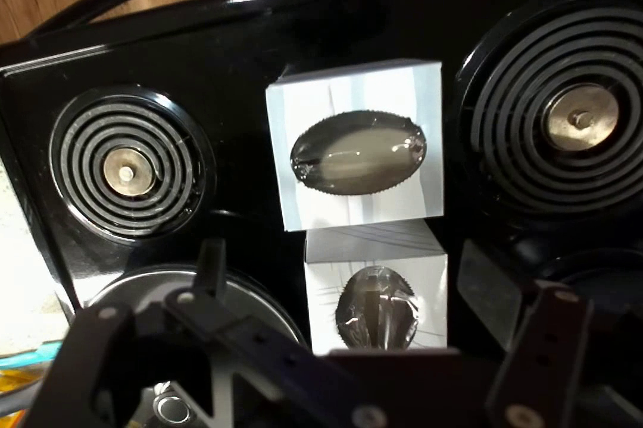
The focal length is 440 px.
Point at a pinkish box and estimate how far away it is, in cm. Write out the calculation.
Pixel: (357, 152)
Edges: (274, 153), (441, 135)
Apparent size = √((441 - 274)² + (153 - 135)²) = 168 px
Real size ≈ 11.9 cm
Depth = focal length · real size / apparent size = 440 · 11.9 / 168 = 31.2 cm
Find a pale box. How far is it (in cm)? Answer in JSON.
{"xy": [378, 299], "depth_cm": 35.9}
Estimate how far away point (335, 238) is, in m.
0.39
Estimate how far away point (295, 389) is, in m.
0.08
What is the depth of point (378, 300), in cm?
35.9
